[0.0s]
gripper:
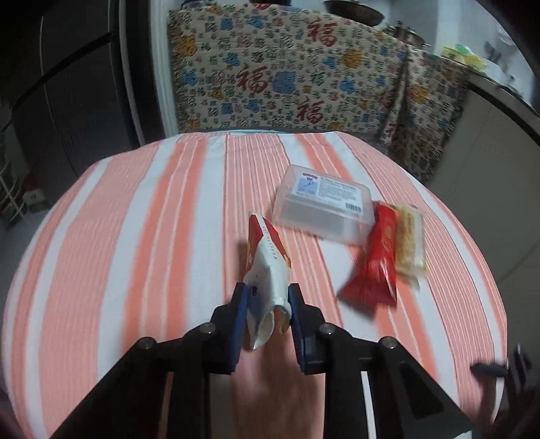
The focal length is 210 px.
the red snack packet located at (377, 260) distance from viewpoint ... 150 mm
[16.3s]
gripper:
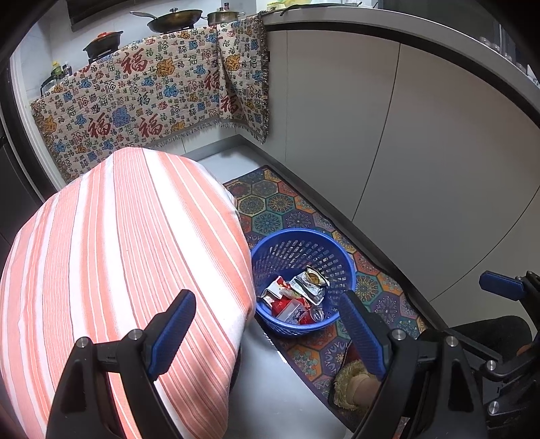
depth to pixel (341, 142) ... 621 mm
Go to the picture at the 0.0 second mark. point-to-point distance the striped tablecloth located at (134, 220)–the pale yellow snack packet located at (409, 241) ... 290 mm
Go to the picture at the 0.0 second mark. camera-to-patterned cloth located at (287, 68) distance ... 625 mm
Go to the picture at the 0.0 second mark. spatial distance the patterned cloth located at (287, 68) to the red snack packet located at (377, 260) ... 811 mm
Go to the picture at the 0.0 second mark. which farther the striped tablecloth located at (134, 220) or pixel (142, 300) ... The striped tablecloth located at (134, 220)
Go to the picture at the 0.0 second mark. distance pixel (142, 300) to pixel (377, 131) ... 1150 mm
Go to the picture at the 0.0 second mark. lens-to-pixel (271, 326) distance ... 109 mm
